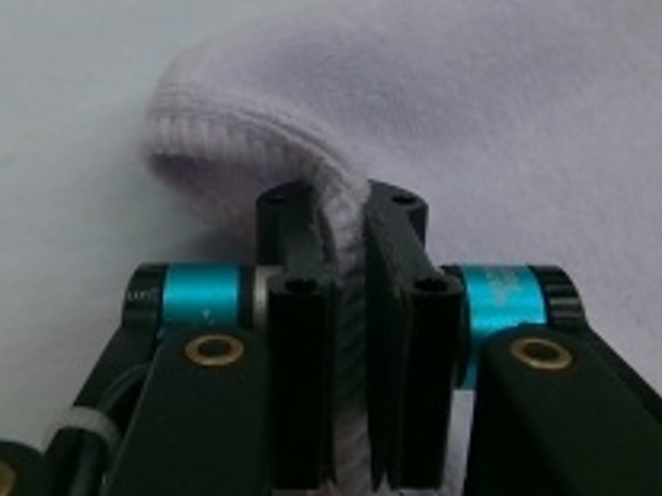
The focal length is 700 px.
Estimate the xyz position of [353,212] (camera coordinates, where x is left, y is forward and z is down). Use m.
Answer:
(-0.003, 0.096, -0.005)

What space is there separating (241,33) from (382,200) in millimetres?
55

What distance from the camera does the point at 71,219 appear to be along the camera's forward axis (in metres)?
0.111

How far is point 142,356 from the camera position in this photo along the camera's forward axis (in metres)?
0.076

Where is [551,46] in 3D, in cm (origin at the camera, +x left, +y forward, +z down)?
(-4.9, 15.9, -4.6)

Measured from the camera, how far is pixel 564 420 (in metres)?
0.064

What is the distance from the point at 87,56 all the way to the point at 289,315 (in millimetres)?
78

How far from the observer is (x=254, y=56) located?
0.400ft

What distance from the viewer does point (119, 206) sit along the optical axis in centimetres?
11.2

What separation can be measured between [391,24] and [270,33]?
25 millimetres

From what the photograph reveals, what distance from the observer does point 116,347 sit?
0.076 metres

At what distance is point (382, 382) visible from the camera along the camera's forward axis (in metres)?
0.085

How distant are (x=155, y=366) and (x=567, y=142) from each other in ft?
0.353

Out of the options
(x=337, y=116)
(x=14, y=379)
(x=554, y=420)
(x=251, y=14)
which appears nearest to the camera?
(x=554, y=420)

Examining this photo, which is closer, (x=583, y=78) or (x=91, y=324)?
(x=91, y=324)

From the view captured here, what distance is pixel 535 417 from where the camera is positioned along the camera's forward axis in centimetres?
6.4

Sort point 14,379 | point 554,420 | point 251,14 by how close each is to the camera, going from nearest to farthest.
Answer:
point 554,420
point 14,379
point 251,14

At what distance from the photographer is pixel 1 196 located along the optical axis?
0.359 ft

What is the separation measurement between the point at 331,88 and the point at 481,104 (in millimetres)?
36

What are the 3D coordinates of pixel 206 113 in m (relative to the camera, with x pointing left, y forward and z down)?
(0.018, 0.099, -0.020)

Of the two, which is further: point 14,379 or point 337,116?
point 337,116

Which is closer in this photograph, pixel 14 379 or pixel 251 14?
pixel 14 379
